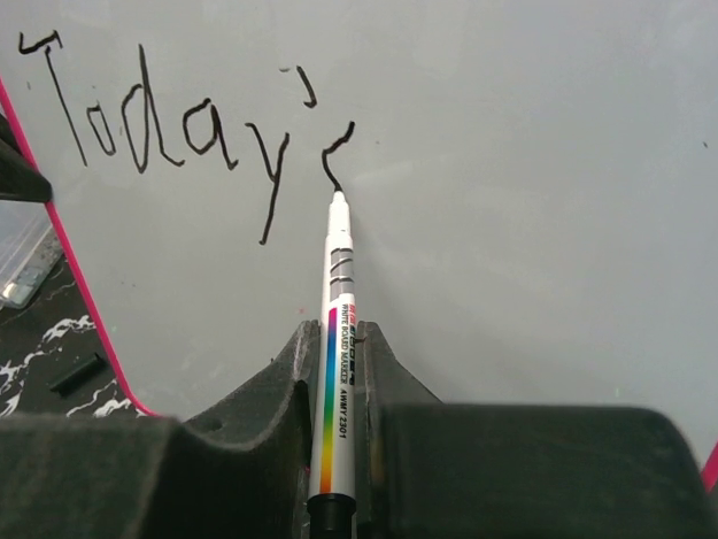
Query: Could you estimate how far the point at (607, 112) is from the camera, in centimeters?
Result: 14.8 centimeters.
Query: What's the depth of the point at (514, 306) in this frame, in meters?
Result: 0.198 meters.
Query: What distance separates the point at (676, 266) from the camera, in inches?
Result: 6.5 inches.
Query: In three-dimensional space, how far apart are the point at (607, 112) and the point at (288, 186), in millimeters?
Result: 121 millimeters.
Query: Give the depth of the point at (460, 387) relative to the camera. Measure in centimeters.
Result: 23.3 centimeters.
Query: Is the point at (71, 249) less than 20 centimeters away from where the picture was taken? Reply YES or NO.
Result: NO.
